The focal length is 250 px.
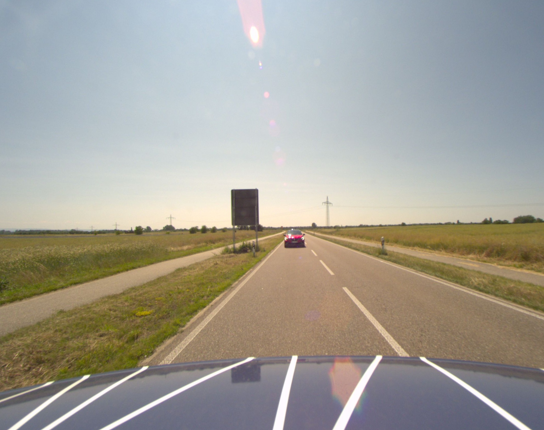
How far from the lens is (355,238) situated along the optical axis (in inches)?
1618

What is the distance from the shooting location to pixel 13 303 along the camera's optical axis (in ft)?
25.8

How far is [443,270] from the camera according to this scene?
9350 mm

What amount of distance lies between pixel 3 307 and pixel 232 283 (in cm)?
632

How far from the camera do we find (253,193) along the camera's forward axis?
21096 millimetres

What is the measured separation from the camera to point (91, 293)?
8927mm

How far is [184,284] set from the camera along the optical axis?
28.1 ft

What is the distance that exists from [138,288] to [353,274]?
7.77 metres

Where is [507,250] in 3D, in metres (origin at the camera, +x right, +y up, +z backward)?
(13.38, -2.00, -12.81)

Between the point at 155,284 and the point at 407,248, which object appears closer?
the point at 155,284

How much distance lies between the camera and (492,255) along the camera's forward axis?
13.4 metres

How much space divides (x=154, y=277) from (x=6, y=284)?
176 inches

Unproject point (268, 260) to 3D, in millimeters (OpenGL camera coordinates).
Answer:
(-139, -2542, -13870)

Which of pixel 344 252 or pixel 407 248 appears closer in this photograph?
pixel 344 252

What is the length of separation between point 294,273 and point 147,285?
5.46m

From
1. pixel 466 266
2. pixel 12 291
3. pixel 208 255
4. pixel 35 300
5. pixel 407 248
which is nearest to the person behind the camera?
pixel 35 300

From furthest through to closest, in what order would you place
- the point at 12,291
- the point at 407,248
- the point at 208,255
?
the point at 407,248, the point at 208,255, the point at 12,291

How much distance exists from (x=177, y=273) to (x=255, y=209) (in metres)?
10.2

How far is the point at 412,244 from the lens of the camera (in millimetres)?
23103

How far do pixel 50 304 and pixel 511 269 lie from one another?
1774 centimetres

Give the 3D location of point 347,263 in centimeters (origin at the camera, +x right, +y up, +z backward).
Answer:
(373, -234, -1175)

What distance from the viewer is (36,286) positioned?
9974mm

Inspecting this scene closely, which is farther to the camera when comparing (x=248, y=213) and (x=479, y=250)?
(x=248, y=213)
